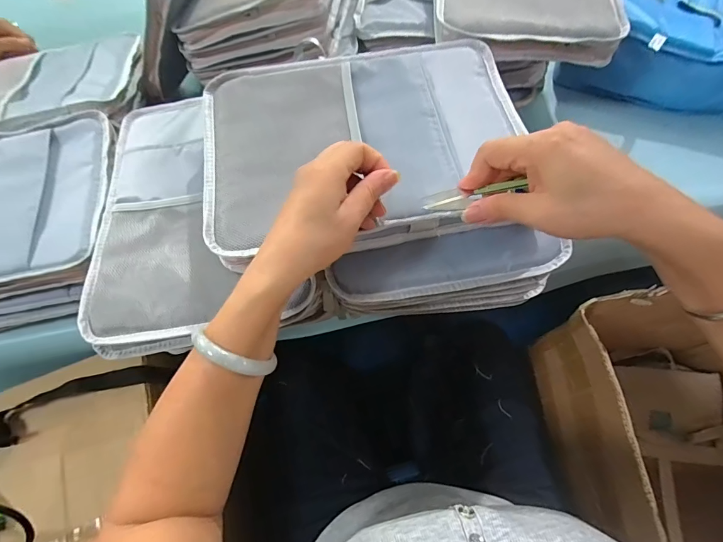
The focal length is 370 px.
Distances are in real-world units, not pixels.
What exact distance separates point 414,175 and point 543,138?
15.5 centimetres

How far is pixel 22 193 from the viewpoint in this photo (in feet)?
1.448

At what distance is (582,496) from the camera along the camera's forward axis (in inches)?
18.98

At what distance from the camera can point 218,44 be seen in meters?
0.512

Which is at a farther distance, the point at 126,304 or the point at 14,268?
the point at 14,268

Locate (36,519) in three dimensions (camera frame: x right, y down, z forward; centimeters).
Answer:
(-36.0, 27.5, 41.3)

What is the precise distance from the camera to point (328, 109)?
382 millimetres

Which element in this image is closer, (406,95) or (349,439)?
(406,95)

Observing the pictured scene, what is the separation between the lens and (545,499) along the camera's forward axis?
480 mm

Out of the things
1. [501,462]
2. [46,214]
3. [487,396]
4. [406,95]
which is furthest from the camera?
[487,396]

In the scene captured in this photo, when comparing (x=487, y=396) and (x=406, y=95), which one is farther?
(x=487, y=396)

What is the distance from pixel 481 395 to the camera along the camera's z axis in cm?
55.9

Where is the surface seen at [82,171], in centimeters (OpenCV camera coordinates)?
(-34.4, -12.3, 45.9)

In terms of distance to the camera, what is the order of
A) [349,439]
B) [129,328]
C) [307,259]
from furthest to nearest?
[349,439], [129,328], [307,259]

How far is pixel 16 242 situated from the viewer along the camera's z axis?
1.365ft

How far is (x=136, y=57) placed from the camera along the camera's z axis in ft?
1.829

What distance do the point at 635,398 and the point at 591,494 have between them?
0.350 m

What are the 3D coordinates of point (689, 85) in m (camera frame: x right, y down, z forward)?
(0.458, -0.260, 0.520)

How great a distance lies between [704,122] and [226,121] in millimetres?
657

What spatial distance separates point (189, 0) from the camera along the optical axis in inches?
19.10

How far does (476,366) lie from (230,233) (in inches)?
17.04

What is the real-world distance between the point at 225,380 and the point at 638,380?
787 mm

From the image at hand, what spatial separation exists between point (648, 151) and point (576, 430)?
0.426m
